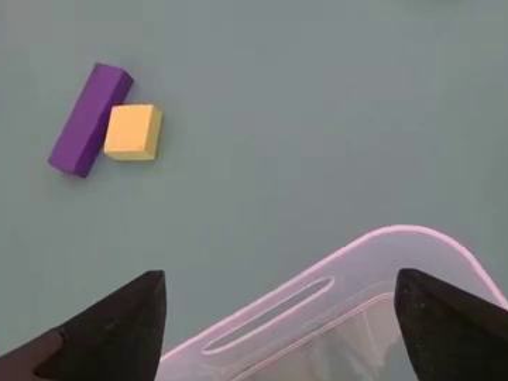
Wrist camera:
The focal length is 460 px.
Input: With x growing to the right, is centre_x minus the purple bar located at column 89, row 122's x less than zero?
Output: no
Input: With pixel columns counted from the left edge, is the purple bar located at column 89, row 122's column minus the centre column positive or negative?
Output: negative
